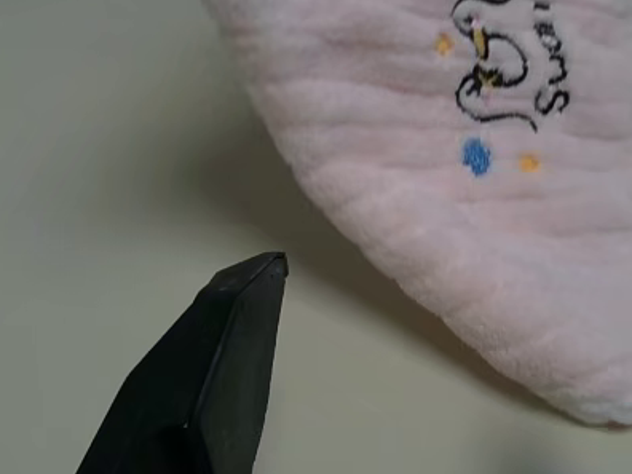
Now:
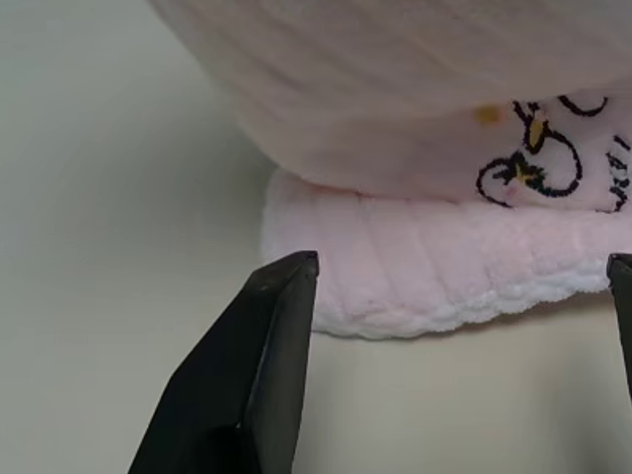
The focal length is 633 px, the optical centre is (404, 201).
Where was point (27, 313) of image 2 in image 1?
[17, 200]
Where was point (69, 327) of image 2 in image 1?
[63, 206]
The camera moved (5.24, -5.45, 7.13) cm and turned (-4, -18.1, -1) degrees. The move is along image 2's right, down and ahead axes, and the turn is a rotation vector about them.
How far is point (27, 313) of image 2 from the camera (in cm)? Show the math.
Match in image 1: (17, 200)
Lens distortion: small
Corrected for the turn = (17, 200) rotated by (4, 18.1, 1) degrees = (254, 154)
Shift in x = 254 − 27 = 227 px
Pixels from centre = 254 − 404 = -150 px
Depth = (focal length × move right − pixels from centre × move ahead) ÷ shift = (633 × 5.24 − (-150) × 7.13) ÷ 227 = (3316.92 − (-1069.5)) ÷ 227 = 4386.42 ÷ 227 = 19.3 cm
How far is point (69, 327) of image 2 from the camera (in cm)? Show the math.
Match in image 1: (63, 206)
Lens distortion: small
Corrected for the turn = (63, 206) rotated by (4, 18.1, 1) degrees = (290, 160)
Shift in x = 290 − 69 = 221 px
Pixels from centre = 290 − 404 = -114 px
Depth = (focal length × move right − pixels from centre × move ahead) ÷ shift = (633 × 5.24 − (-114) × 7.13) ÷ 221 = (3316.92 − (-812.82)) ÷ 221 = 4129.74 ÷ 221 = 18.7 cm
